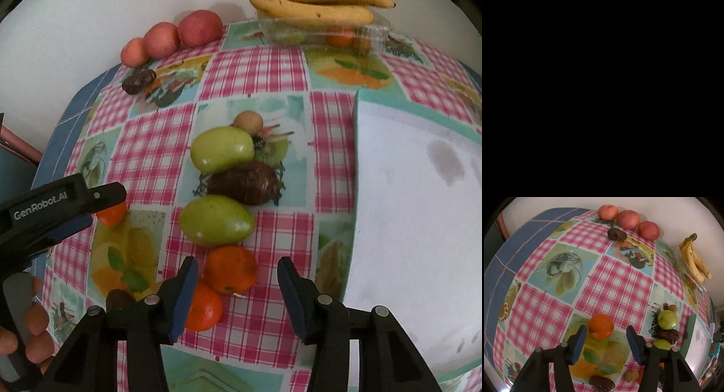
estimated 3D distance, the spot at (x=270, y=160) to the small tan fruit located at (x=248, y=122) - 37 millimetres
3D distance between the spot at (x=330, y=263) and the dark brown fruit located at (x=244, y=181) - 85 millimetres
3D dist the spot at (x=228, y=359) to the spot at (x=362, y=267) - 126 millimetres
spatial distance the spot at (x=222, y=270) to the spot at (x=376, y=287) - 112 millimetres
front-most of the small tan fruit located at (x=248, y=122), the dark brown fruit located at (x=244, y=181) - The dark brown fruit
